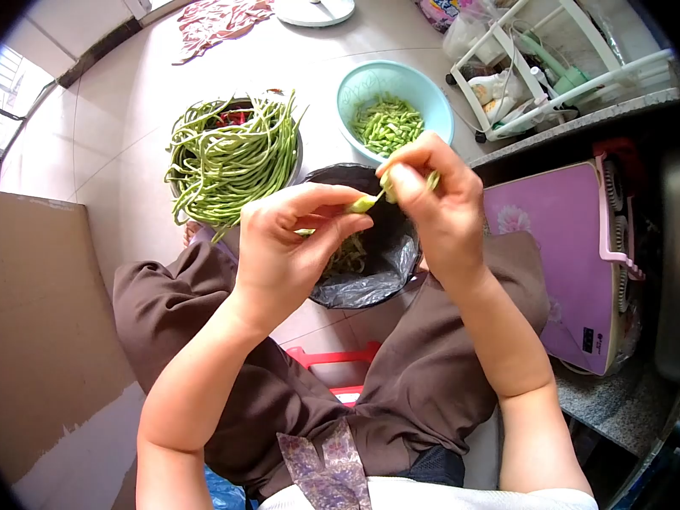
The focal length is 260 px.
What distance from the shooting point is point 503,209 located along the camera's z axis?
55.8 cm

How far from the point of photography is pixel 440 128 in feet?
2.234

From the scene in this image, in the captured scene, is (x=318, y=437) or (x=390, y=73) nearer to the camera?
(x=318, y=437)

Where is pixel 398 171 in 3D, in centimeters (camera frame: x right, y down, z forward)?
(4.0, -5.7, 16.8)

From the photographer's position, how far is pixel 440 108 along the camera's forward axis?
0.645m

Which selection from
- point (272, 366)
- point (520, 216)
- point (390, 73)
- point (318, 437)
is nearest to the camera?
point (318, 437)

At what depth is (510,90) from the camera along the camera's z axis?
576mm

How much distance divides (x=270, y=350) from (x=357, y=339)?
34.4 cm

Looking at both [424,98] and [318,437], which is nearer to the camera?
[318,437]

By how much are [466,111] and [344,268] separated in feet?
2.381

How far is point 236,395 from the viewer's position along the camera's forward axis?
0.984 feet

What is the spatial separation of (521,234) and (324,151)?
0.552 m

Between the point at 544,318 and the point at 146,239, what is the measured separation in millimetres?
1000

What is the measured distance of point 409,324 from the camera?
458mm

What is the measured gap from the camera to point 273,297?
0.167 metres

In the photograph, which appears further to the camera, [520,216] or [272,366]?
[520,216]

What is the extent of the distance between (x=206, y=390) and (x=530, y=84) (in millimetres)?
895

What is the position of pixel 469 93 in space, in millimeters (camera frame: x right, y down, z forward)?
(447, -561, 693)

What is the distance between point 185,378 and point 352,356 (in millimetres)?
570

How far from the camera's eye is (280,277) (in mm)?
163

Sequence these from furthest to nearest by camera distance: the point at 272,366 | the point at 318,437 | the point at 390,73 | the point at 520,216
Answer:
the point at 390,73 > the point at 520,216 > the point at 272,366 > the point at 318,437

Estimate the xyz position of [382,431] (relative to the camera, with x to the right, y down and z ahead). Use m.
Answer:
(0.063, 0.257, 0.314)

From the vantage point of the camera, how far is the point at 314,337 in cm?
73.7
